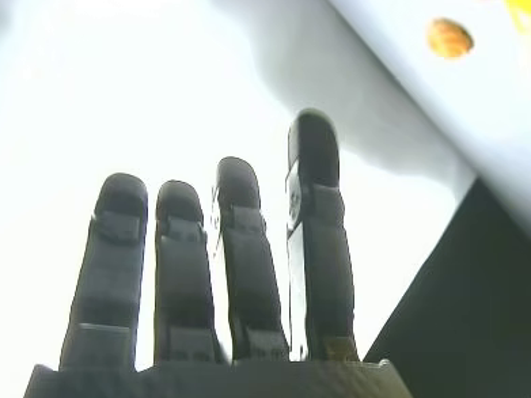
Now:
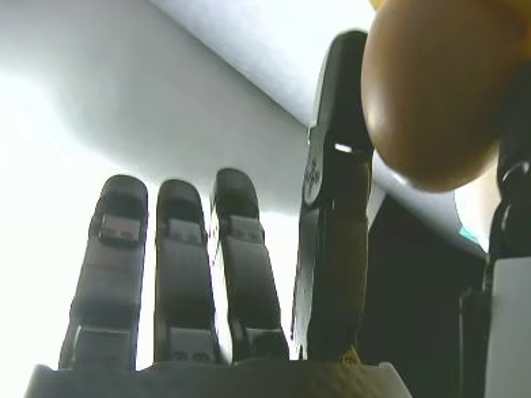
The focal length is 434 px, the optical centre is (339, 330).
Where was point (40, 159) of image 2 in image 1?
[231, 82]
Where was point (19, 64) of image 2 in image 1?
[234, 17]
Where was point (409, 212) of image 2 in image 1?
[492, 201]
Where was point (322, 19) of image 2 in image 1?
out of view
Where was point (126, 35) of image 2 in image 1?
[298, 11]
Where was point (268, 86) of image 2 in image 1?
[386, 57]
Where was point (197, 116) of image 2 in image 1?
[333, 75]
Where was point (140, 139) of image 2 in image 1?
[294, 83]
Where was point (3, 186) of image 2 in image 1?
[207, 95]
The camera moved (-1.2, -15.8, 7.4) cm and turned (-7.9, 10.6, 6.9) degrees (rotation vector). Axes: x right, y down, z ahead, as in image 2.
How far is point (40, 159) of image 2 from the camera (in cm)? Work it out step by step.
In image 1: (231, 82)
Lens distortion: too large to triangulate
Depth by eye ≈ 25.8 cm
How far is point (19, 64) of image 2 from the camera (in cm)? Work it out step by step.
In image 1: (234, 17)
Lens distortion: too large to triangulate
Depth by eye ≈ 23.0 cm
